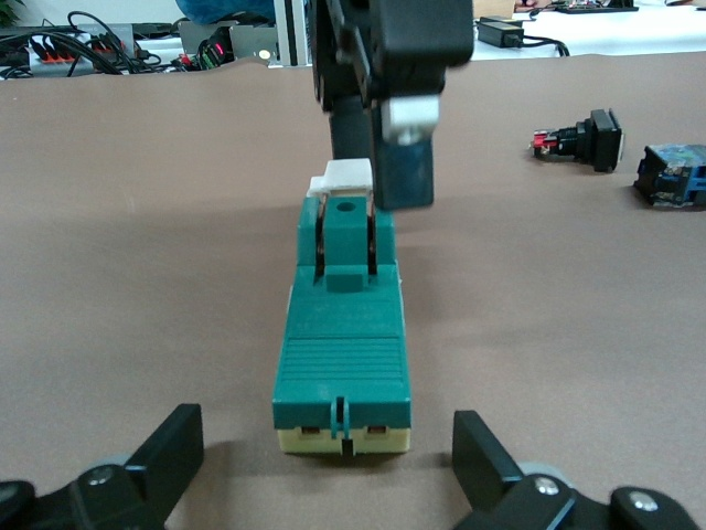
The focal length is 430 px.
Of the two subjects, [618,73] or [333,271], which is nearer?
[333,271]

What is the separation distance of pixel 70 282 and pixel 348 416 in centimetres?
18.8

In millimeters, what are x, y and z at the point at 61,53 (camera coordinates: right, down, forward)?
(-470, -344, 675)

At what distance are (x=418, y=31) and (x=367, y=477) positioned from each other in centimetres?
14.2

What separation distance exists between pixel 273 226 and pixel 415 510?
0.188 meters

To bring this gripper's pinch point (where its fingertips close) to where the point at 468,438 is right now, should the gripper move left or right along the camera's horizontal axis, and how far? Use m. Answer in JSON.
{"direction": "right", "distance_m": 0.045}

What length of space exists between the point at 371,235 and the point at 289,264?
0.070 m

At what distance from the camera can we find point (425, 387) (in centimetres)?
16.8

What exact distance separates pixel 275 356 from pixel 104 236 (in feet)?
0.526

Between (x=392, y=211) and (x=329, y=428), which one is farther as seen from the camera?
(x=392, y=211)

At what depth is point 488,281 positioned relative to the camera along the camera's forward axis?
222mm

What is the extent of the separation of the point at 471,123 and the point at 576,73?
0.268 metres

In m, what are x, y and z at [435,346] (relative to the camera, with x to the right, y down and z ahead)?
(0.034, 0.033, 0.186)

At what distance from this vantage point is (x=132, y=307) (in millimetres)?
212

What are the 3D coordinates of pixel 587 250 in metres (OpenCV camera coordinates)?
(0.131, -0.011, 0.242)

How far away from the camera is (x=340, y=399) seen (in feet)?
0.435

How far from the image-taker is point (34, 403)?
6.56 inches

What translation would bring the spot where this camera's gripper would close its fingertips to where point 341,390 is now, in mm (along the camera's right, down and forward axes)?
(6, -24, -30)

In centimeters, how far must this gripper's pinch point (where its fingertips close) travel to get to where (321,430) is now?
3.0

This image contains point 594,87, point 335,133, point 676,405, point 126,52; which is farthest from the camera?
point 126,52

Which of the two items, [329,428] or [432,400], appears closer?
[329,428]

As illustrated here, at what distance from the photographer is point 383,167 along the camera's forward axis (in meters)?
0.160

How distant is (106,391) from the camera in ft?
0.561

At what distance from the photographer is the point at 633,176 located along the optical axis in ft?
1.037

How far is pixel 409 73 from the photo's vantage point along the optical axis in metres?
0.138

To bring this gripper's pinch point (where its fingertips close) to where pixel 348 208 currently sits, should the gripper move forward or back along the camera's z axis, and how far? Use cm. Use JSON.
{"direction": "forward", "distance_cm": 2.8}

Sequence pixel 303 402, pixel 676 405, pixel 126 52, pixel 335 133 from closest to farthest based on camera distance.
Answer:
pixel 303 402 < pixel 676 405 < pixel 335 133 < pixel 126 52
